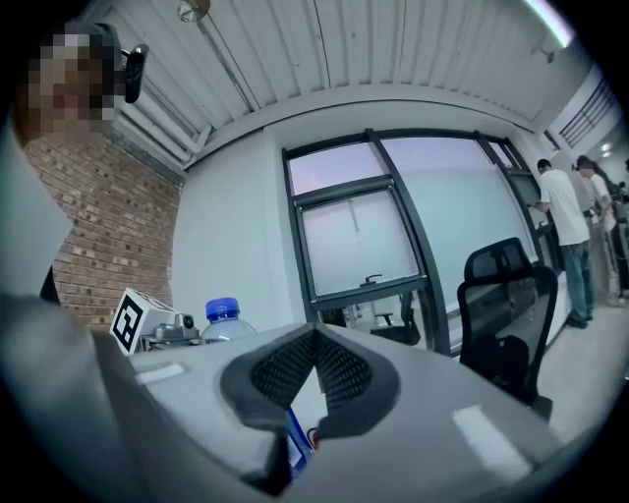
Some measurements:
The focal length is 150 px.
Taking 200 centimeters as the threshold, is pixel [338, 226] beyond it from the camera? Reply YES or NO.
NO
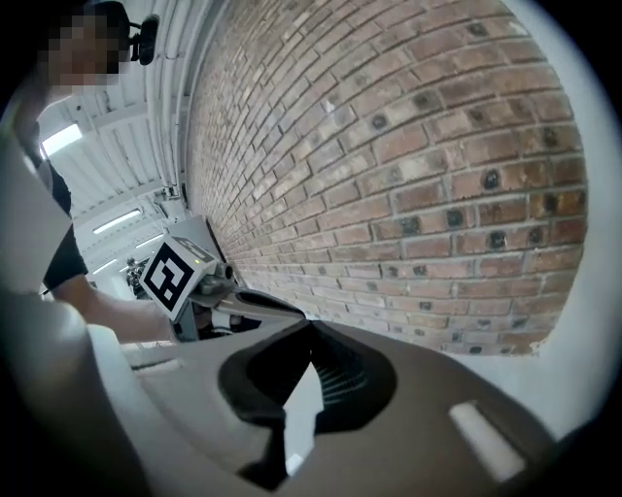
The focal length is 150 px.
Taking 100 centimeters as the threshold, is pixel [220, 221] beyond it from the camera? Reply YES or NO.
YES
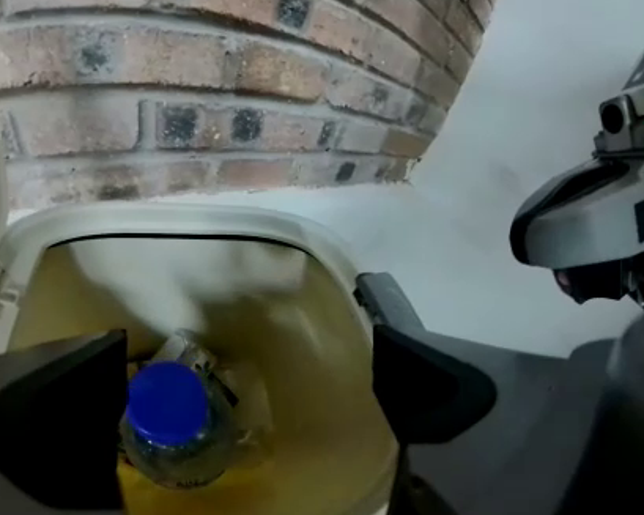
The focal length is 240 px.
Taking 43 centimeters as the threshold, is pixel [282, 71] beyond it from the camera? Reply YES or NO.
NO
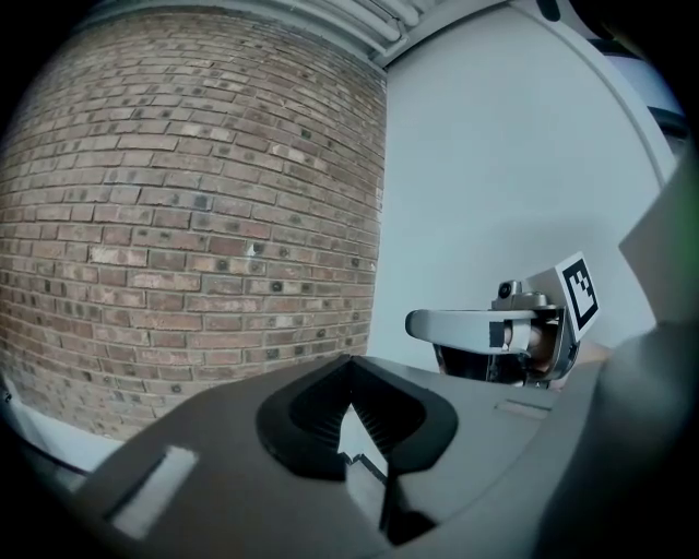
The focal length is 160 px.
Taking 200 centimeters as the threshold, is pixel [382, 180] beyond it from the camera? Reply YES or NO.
NO
